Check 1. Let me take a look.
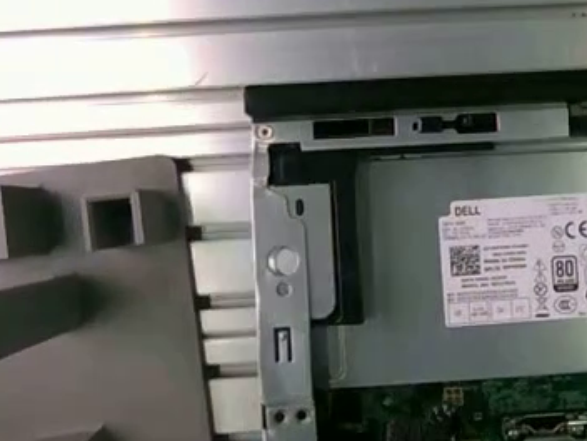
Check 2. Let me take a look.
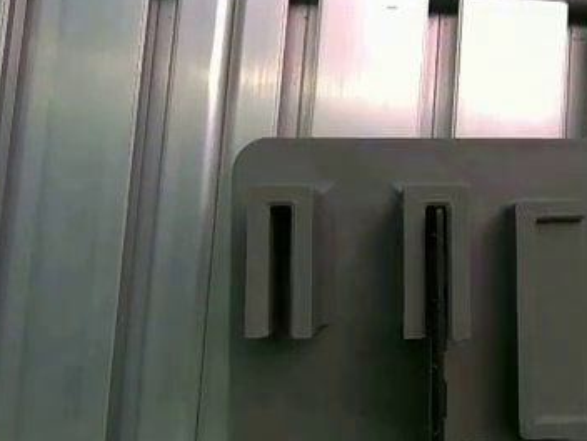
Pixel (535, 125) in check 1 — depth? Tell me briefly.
Close to 20.8 centimeters.
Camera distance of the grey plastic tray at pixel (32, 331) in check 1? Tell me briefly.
Looks like 34.1 centimeters.
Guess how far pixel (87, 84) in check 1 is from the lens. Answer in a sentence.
It's roughly 39.4 centimeters from the lens.
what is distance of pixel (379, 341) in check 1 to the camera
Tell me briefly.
Around 22.4 centimeters.
